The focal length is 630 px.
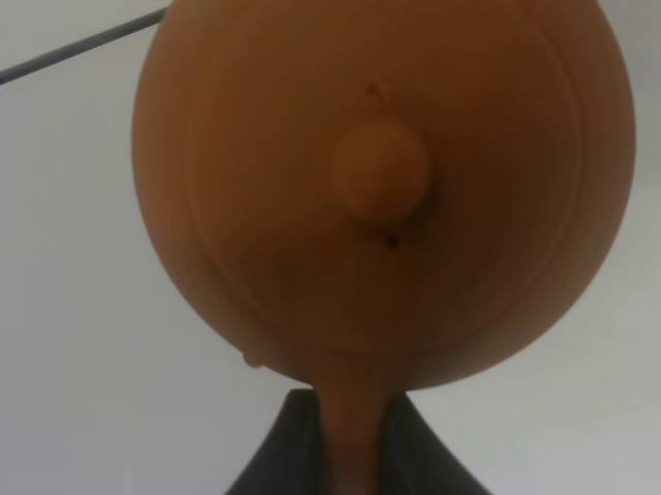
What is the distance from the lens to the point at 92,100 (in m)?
0.227

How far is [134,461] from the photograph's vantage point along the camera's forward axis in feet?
0.983

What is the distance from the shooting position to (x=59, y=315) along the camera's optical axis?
0.887 feet

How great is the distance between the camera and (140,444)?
0.296 metres

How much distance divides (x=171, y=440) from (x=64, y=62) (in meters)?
0.173

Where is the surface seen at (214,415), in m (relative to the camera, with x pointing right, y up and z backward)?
(-0.052, -0.078, -0.288)

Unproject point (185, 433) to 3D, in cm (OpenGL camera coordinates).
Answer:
(-6.6, -8.8, -29.3)

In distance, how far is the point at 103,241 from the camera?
0.825 feet

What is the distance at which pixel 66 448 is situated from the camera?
300 millimetres

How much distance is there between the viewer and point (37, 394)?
0.289 m

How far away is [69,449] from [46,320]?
7.0cm

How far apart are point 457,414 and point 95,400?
165 millimetres

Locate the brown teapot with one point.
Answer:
(372,186)

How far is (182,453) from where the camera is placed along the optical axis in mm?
297

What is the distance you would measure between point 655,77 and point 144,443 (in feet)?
0.855
